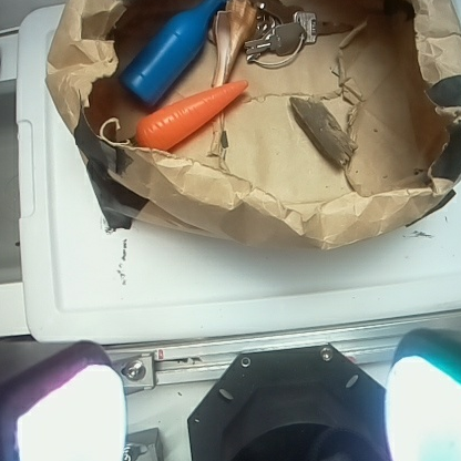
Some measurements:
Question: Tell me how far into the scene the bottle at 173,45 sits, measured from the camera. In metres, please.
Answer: 0.286 metres

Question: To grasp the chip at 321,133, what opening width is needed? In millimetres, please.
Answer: 25 millimetres

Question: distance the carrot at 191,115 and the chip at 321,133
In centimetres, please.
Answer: 10.4 centimetres

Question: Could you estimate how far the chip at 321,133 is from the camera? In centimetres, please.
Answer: 28.8 centimetres

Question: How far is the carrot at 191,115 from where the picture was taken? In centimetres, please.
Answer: 28.6 centimetres

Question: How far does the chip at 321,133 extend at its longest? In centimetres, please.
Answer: 6.6 centimetres

